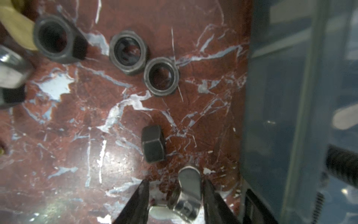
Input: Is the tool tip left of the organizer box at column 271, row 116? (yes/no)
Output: yes
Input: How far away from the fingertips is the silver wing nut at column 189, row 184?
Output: Close to 1.2 cm.
